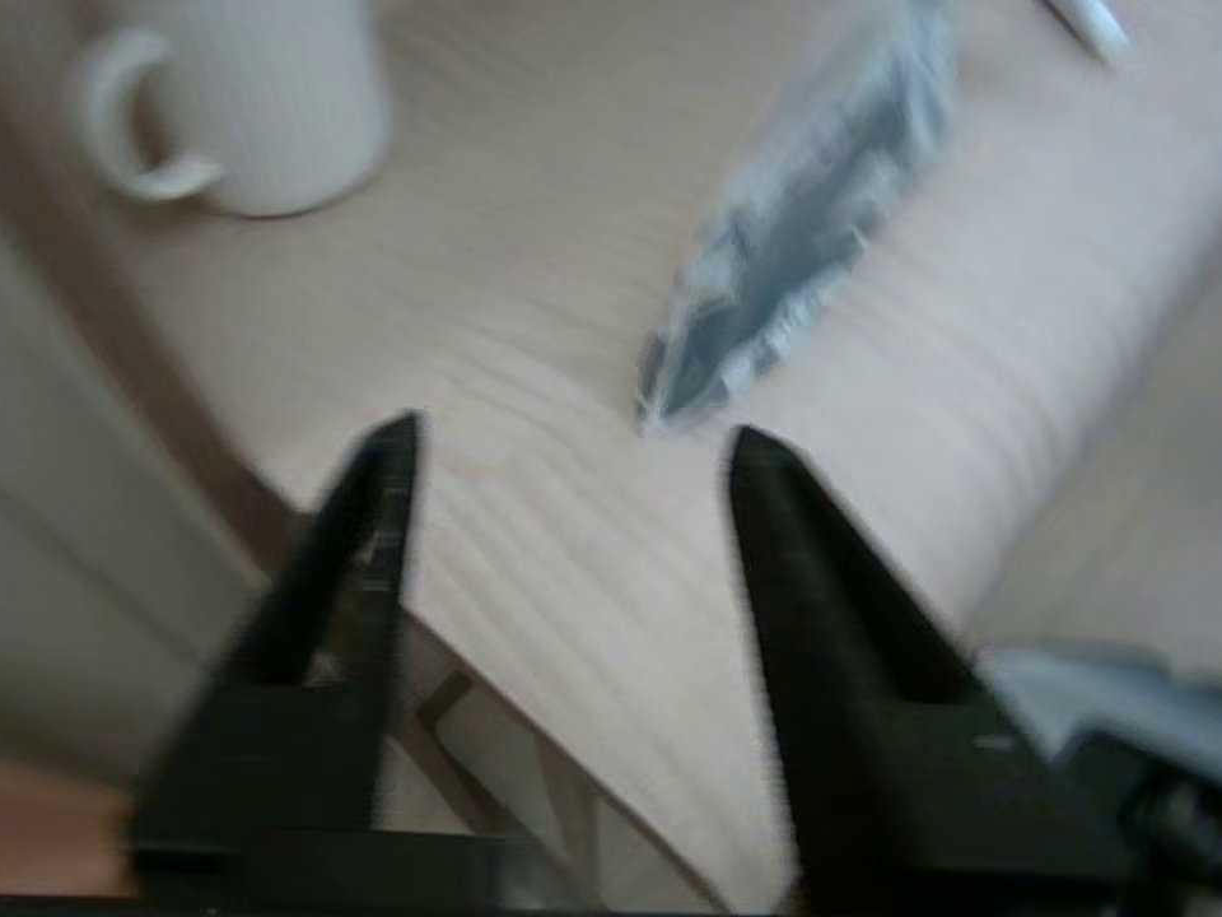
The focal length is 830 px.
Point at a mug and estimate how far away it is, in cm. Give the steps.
Pixel: (265, 65)
Edges: (77, 108), (390, 108)
Size in pixels = 390 - 77 = 313 px
Physical size ≈ 11.6 cm
Distance = focal length × physical size / size in pixels = 830 × 11.6 / 313 = 30.8 cm
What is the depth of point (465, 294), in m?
0.300
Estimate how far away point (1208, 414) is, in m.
1.115
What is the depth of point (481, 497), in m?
0.255
